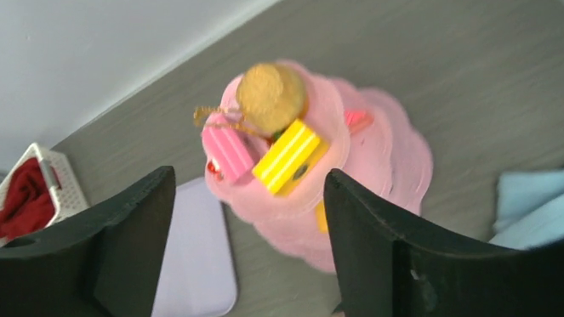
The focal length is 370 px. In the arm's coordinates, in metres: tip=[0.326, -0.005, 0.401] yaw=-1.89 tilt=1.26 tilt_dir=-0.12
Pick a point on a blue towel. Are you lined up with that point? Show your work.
Blue towel: at (557, 203)
Where the gripper would land if lowered vertically: (408, 228)
Error right in the picture: about 0.149 m
Error up in the picture: about 0.017 m
Picture right, in the arm's axes = (cos(yaw), sin(yaw)) = (cos(-1.89), sin(-1.89)) = (-0.314, -0.949)
Picture up, in the arm's axes = (-sin(yaw), cos(yaw)) = (0.949, -0.314)
Move = error right * picture right + error up * picture up = 0.149 * (-0.314, -0.949) + 0.017 * (0.949, -0.314) = (-0.031, -0.147) m
Goal = tip + move = (0.326, -0.005) + (-0.031, -0.147) = (0.295, -0.152) m
Distance to move = sqrt((-0.031)^2 + (-0.147)^2) = 0.150 m
Lined up (within 0.02 m)? 0.150 >= 0.02, so no
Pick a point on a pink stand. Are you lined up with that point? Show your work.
Pink stand: at (382, 155)
Where the gripper would land if lowered vertically: (408, 228)
Error right in the picture: about 0.000 m
Error up in the picture: about 0.072 m
Picture right, in the arm's axes = (cos(yaw), sin(yaw)) = (cos(-1.89), sin(-1.89)) = (-0.314, -0.949)
Picture up, in the arm's axes = (-sin(yaw), cos(yaw)) = (0.949, -0.314)
Move = error right * picture right + error up * picture up = 0.000 * (-0.314, -0.949) + 0.072 * (0.949, -0.314) = (0.068, -0.023) m
Goal = tip + move = (0.326, -0.005) + (0.068, -0.023) = (0.394, -0.028) m
Distance to move = sqrt(0.068^2 + (-0.023)^2) = 0.072 m
Lined up (within 0.02 m)? 0.072 >= 0.02, so no
